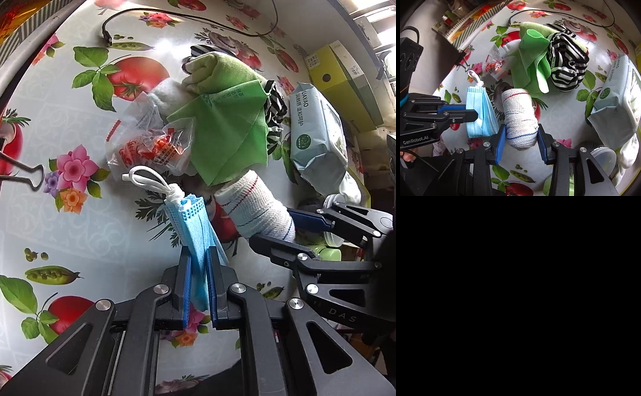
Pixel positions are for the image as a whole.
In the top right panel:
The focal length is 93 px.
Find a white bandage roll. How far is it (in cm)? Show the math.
Position in the image: (518, 113)
Edge pixels: (504, 121), (535, 117)
Size in the image = √((535 - 504)² + (121 - 117)²) = 31 px
Real size ≈ 4.0 cm
Distance = focal length · real size / size in the image = 93 · 4.0 / 31 = 12.0 cm
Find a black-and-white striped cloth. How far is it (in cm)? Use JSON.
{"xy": [567, 66], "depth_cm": 10.8}
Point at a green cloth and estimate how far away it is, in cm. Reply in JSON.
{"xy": [532, 63], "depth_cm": 11.1}
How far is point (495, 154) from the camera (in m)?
0.07
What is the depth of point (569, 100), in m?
0.14
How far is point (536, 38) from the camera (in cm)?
8.9
